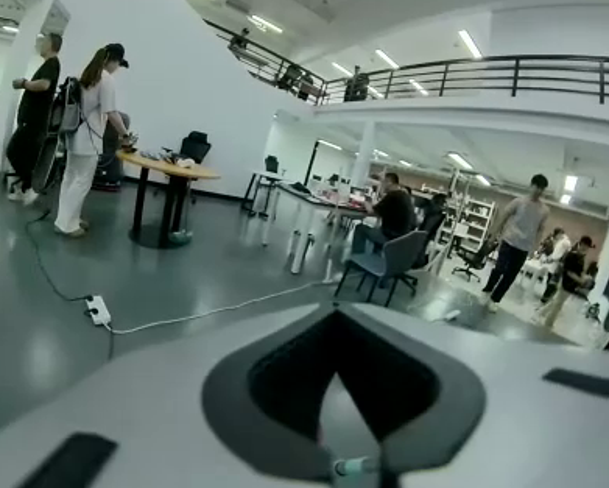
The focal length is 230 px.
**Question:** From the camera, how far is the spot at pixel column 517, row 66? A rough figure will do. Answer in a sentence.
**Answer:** From where the picture was taken, the spot at pixel column 517, row 66 is about 2.0 m away.

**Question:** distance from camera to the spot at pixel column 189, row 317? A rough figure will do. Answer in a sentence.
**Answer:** Looking through the camera, the spot at pixel column 189, row 317 is about 1.4 m away.

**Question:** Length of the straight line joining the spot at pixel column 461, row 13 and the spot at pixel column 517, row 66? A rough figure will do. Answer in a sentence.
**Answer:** The straight-line distance between the spot at pixel column 461, row 13 and the spot at pixel column 517, row 66 is 1.6 m.

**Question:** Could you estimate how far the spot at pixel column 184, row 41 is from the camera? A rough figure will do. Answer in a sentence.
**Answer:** Measured from the camera, the spot at pixel column 184, row 41 is 2.7 m away.

